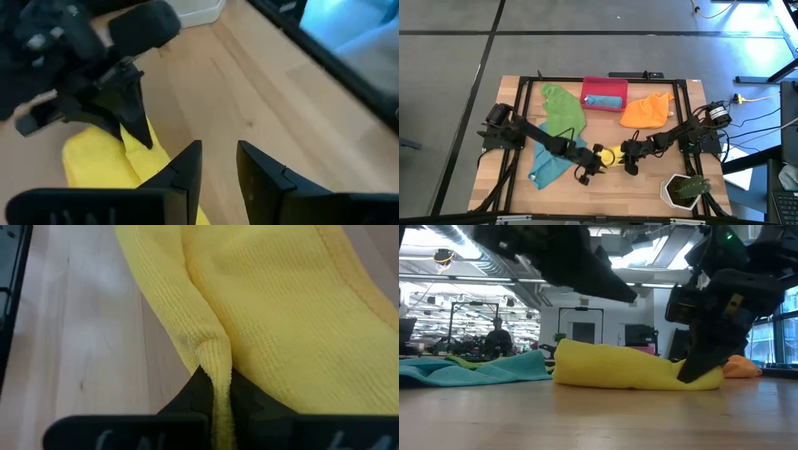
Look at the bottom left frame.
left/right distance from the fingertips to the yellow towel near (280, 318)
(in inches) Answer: 1.1 right
